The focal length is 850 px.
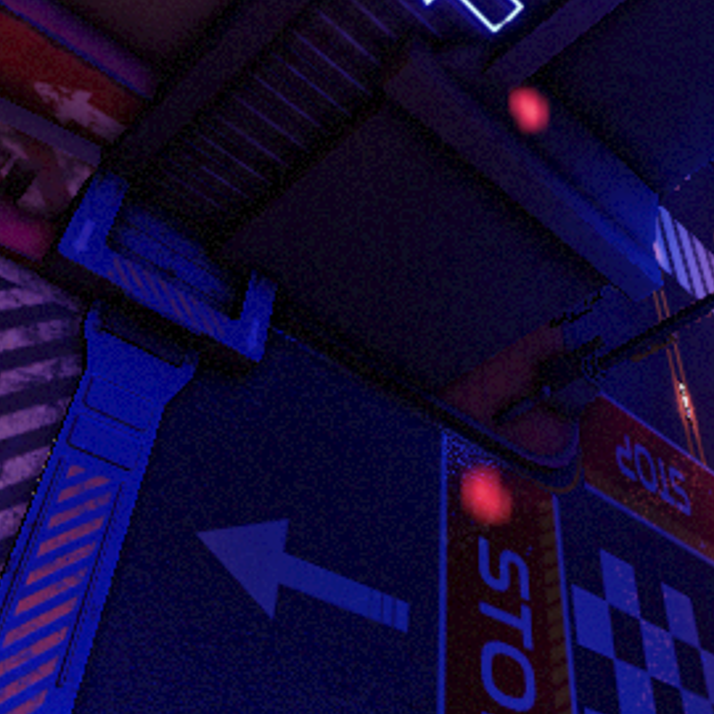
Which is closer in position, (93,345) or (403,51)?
(403,51)

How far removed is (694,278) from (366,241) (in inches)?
702

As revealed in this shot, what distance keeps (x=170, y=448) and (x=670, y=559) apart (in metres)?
10.3

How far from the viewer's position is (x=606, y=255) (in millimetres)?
9885

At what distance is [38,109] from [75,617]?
535 cm

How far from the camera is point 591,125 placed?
932 centimetres

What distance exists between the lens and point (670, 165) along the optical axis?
31.5ft

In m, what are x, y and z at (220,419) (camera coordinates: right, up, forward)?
(-1.43, -0.65, 10.17)

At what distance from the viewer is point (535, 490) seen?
13688 millimetres

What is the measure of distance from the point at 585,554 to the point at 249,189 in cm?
803

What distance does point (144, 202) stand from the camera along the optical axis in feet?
34.9

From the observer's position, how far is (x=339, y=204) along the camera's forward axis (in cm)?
1005

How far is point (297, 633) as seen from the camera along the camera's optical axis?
952 cm

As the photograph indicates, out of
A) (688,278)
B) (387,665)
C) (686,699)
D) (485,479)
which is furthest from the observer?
(688,278)

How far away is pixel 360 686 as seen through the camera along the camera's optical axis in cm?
974

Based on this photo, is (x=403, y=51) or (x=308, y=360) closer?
(x=403, y=51)

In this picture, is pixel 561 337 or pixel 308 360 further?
pixel 561 337

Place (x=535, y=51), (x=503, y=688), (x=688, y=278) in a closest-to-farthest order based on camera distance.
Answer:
(x=535, y=51) → (x=503, y=688) → (x=688, y=278)

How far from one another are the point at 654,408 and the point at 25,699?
46.8 ft

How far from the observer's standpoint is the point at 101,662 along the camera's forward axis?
8.11 metres

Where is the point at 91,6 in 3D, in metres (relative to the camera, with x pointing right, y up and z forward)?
(-2.75, 3.79, 9.40)

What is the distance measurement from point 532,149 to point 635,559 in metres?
8.73

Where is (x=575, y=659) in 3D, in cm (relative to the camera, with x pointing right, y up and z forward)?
(325, -436, 1237)
